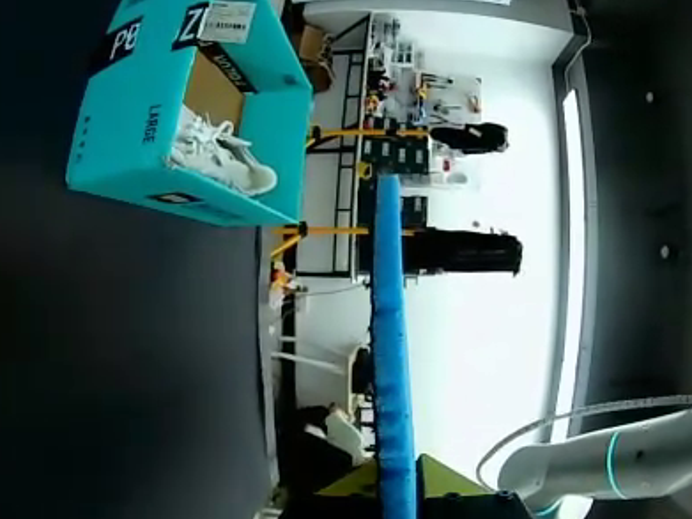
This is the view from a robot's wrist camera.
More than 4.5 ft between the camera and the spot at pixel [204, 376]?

No

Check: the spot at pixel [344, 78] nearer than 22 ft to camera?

Yes

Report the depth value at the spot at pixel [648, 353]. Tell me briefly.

About 7.8 ft from the camera.

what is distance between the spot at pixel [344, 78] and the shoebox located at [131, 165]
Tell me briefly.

Close to 11.6 ft.

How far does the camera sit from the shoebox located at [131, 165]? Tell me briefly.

Its depth is about 1.0 ft.

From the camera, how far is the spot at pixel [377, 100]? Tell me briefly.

The depth is 9.3 ft.

